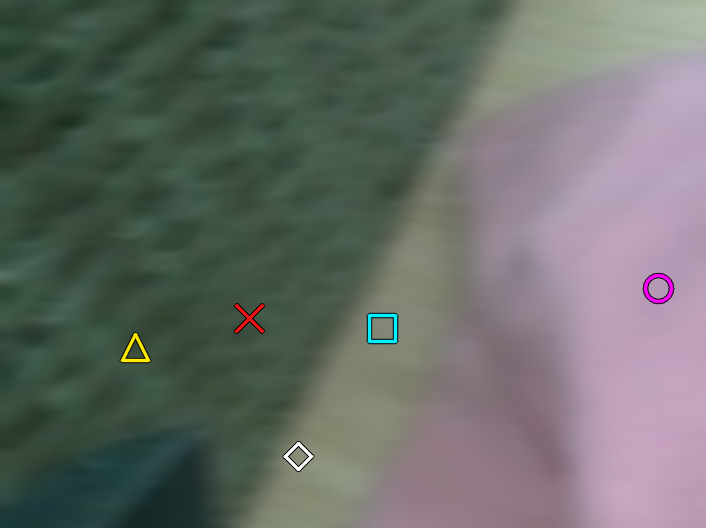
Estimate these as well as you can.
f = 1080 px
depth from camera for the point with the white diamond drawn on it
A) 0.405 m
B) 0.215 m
B
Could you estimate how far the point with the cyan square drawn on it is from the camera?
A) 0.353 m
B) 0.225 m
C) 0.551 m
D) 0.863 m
B
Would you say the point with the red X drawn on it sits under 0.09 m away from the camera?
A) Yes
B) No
B
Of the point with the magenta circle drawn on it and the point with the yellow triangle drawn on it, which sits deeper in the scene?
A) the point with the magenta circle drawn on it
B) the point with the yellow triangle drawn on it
B
